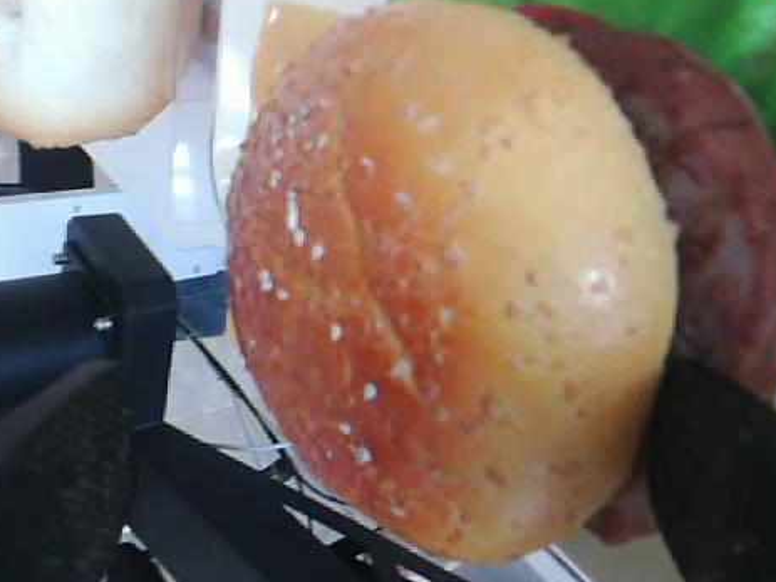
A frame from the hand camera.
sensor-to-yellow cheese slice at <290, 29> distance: 17.3cm
